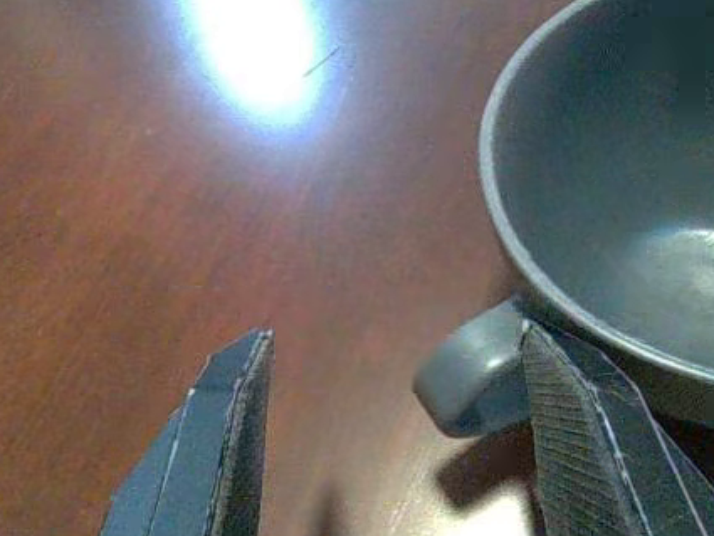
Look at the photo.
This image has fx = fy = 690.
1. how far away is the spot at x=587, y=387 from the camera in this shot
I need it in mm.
approx. 84 millimetres
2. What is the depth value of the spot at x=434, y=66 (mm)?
approx. 246 millimetres
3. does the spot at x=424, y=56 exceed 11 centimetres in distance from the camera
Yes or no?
yes
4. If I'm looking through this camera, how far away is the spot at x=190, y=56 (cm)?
approx. 28.1 centimetres
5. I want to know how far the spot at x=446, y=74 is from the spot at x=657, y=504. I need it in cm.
approx. 19.7 centimetres
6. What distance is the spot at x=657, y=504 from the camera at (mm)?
approx. 69 millimetres
